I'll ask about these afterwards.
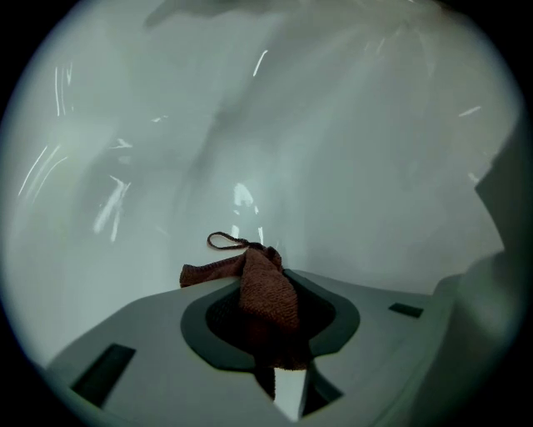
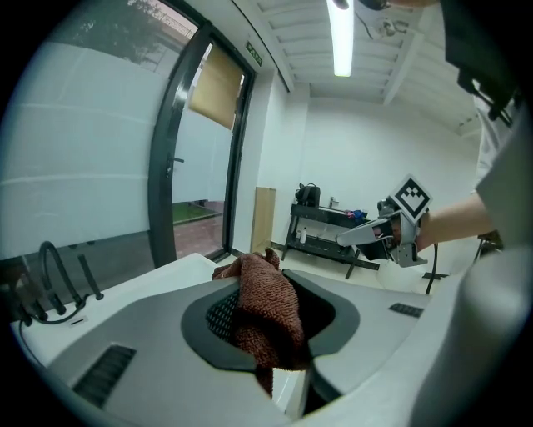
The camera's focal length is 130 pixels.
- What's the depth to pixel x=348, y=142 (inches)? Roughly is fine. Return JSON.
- {"result_in": 62}
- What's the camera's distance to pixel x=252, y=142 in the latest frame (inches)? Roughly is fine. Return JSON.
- {"result_in": 53}
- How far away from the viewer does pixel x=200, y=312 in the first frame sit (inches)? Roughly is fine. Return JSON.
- {"result_in": 2}
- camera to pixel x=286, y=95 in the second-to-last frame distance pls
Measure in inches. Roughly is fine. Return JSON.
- {"result_in": 7}
